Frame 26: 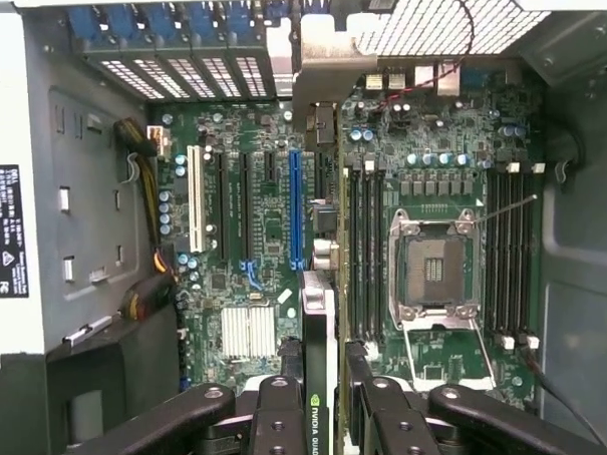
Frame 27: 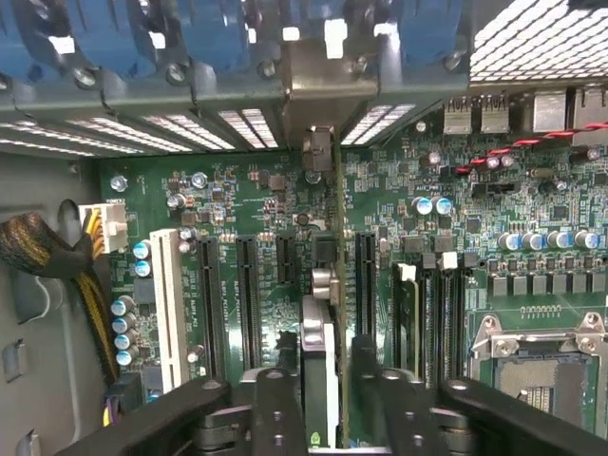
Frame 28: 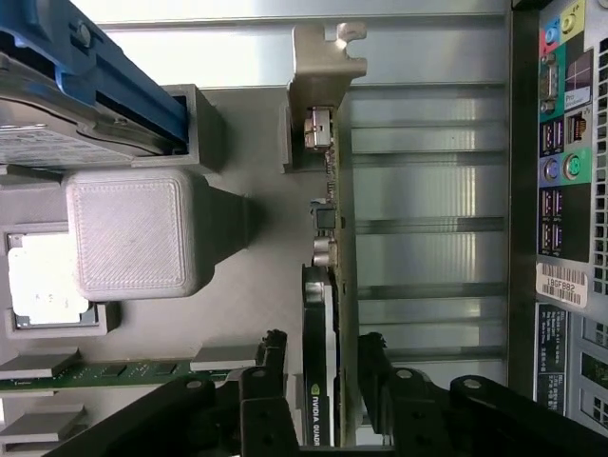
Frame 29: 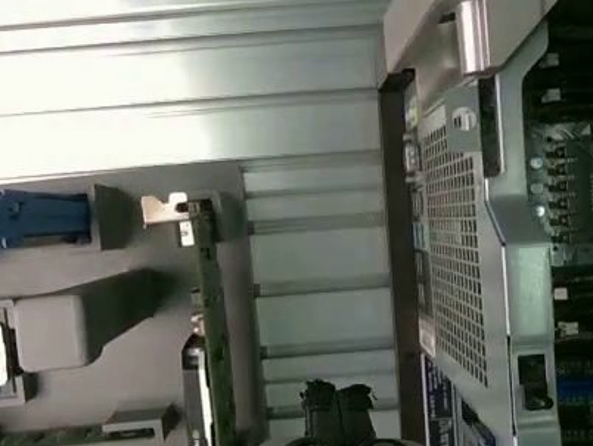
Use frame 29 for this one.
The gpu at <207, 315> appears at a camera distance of twenty-nine centimetres.
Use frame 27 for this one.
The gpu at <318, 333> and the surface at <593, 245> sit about sixteen centimetres from each other.
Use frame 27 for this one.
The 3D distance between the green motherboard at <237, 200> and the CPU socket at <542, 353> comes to eighteen centimetres.
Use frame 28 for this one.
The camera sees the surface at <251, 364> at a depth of twenty centimetres.
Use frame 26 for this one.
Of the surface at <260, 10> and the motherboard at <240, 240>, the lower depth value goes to the surface at <260, 10>.
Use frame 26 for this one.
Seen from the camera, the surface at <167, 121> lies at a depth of thirty-three centimetres.
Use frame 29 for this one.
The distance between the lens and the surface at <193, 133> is thirty-seven centimetres.
